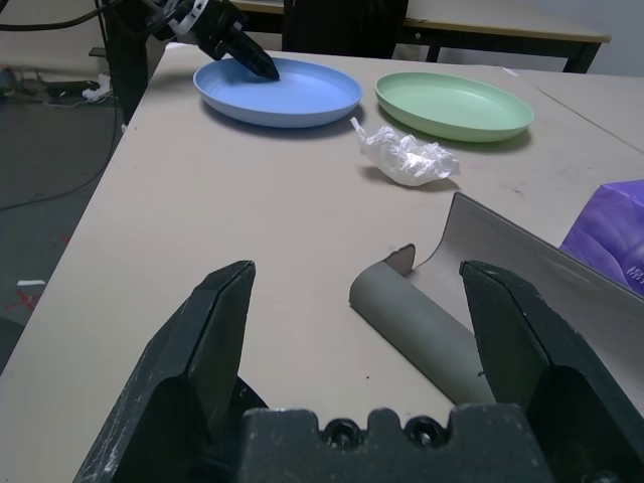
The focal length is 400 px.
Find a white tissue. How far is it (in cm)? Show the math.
Position in the image: (413, 163)
Opposite edges: (359, 143), (451, 174)
Apparent size = sqrt((451 - 359)**2 + (174 - 143)**2) = 97 px
Actual size ~ 8.4 cm
Distance = focal length * actual size / apparent size = 400 * 8.4 / 97 = 34.6 cm
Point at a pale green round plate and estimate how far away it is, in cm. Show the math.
Position in the image: (446, 106)
Opposite edges: (376, 92), (529, 122)
Apparent size = sqrt((529 - 376)**2 + (122 - 92)**2) = 156 px
Actual size ~ 18.3 cm
Distance = focal length * actual size / apparent size = 400 * 18.3 / 156 = 46.9 cm
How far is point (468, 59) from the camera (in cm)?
173.6
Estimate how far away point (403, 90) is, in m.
0.531
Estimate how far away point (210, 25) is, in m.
0.442
